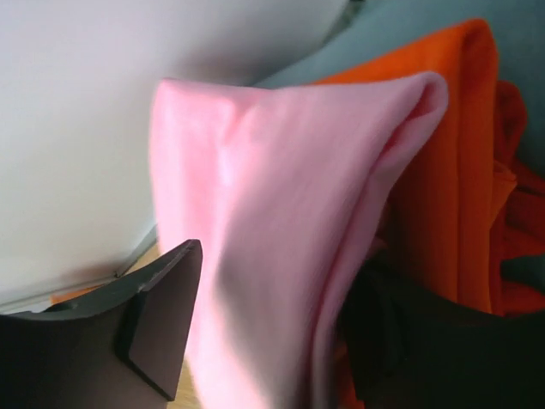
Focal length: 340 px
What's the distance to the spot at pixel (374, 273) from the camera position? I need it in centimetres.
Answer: 9.9 centimetres
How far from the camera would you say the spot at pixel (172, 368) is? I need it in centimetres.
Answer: 10.8 centimetres
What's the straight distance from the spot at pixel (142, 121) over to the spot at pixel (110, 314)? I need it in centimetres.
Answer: 24.7 centimetres
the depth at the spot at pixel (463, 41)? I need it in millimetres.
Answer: 88 millimetres
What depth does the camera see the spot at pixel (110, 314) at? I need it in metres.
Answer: 0.067 metres
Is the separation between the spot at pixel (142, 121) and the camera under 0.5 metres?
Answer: Yes
